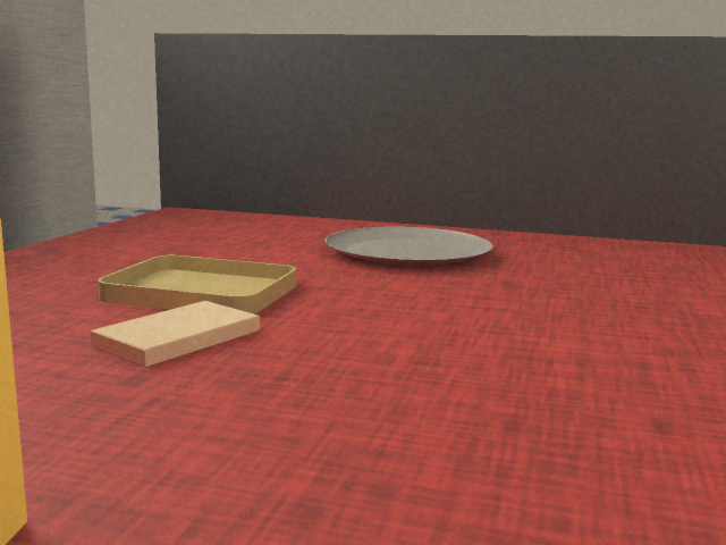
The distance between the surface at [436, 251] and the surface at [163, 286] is 31.5 centimetres.
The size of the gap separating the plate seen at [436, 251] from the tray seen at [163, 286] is 9.1 centimetres.
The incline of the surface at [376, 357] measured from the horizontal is 0°.
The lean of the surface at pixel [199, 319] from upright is 90°.
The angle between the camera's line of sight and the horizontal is 14°.
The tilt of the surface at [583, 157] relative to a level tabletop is 90°.
